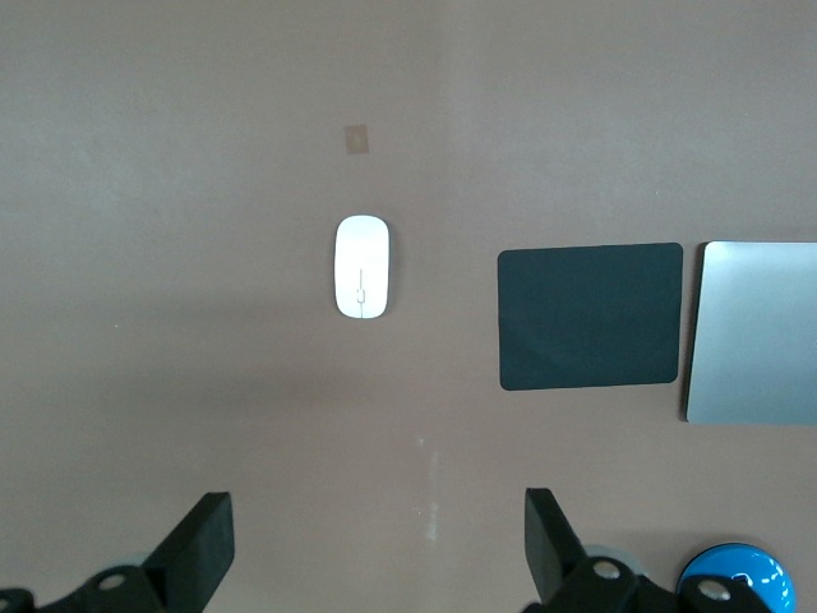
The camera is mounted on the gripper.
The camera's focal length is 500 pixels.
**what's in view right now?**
A white mouse, a dark mouse pad, a silver laptop-like slab, a shiny blue round object and the black gripper fingers.

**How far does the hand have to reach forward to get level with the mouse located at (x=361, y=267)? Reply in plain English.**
Counting only the direction the gripper points, the mouse located at (x=361, y=267) is ahead of the jaw tips by 15.1 in.

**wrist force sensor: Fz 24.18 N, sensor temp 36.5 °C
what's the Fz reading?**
24.18 N

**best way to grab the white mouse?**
Grip it gently across its narrow sides.

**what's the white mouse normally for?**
Moving a computer's cursor and clicking.

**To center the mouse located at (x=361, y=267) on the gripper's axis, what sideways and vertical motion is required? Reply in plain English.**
For a straight-on approach to the mouse located at (x=361, y=267), shift the end effector 1.8 in to the left and 3.0 in up.

